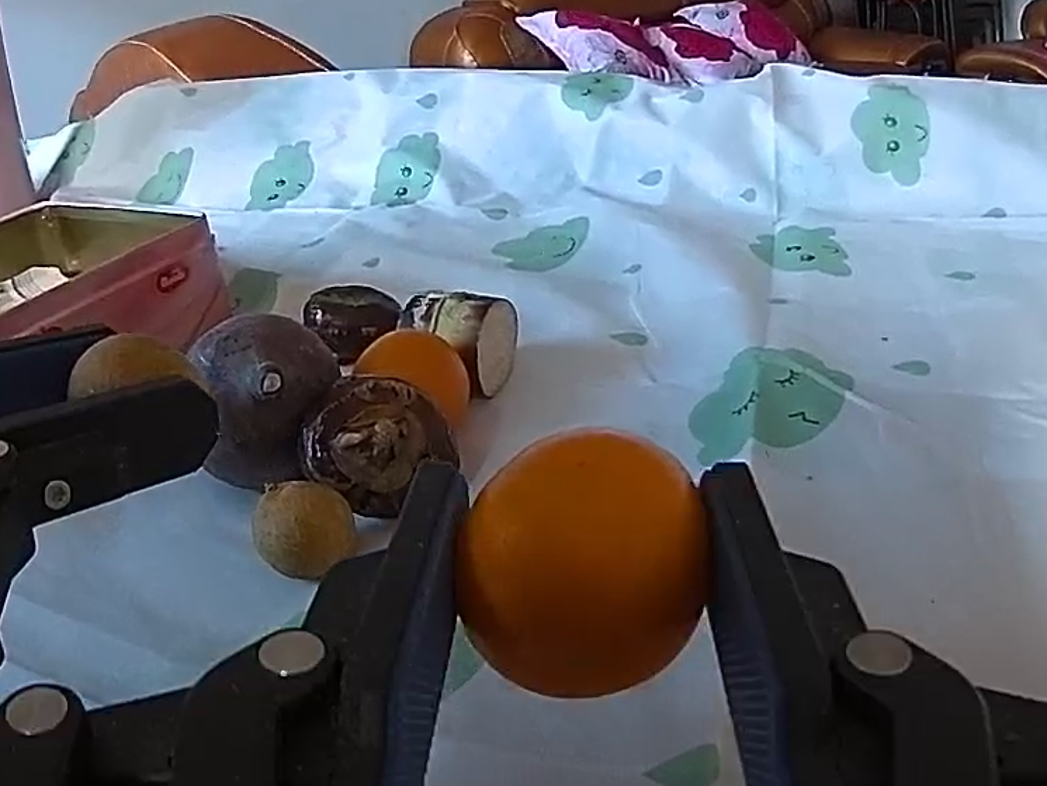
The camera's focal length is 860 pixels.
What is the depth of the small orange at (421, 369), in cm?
25.3
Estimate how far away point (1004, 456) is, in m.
0.225
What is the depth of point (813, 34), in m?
3.633
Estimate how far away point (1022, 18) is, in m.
3.689
